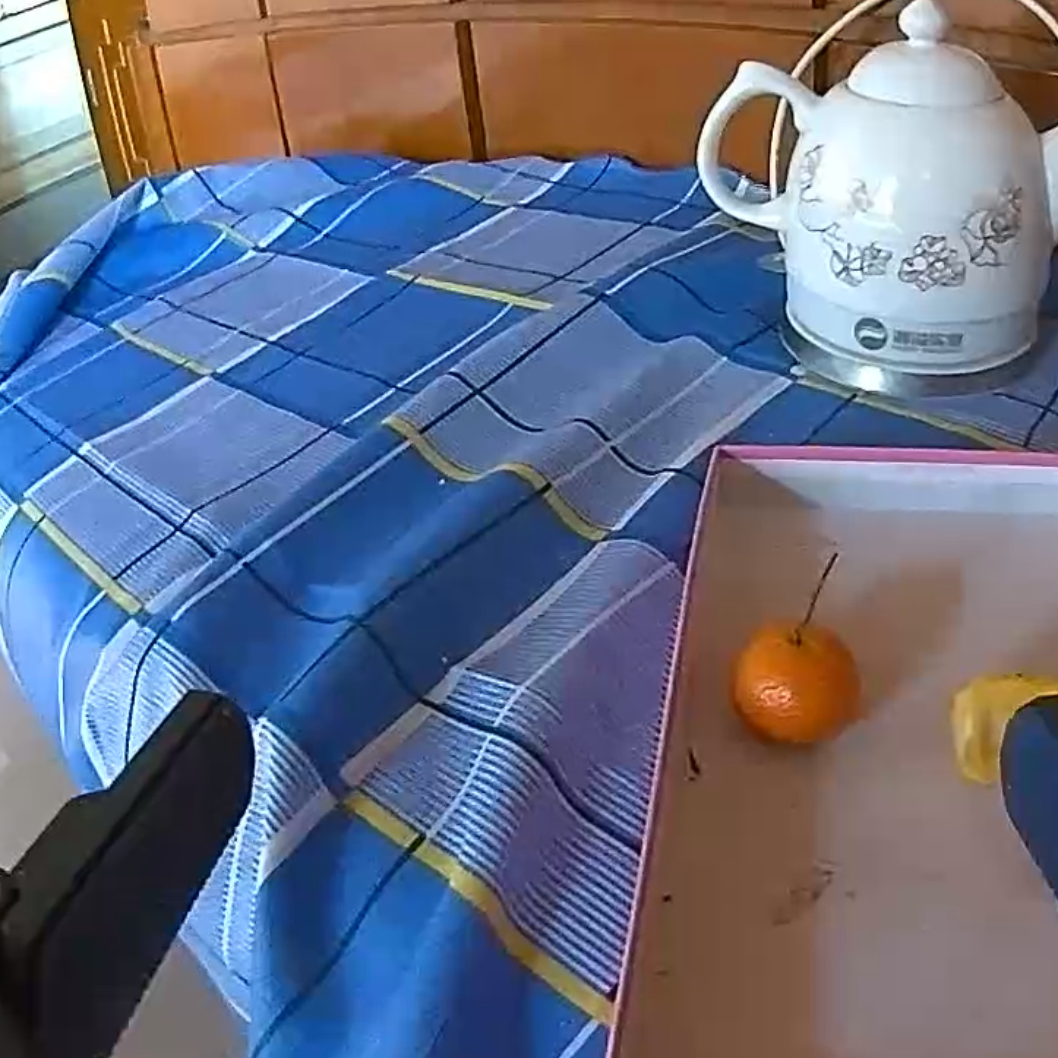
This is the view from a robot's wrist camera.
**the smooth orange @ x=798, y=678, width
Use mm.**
40mm

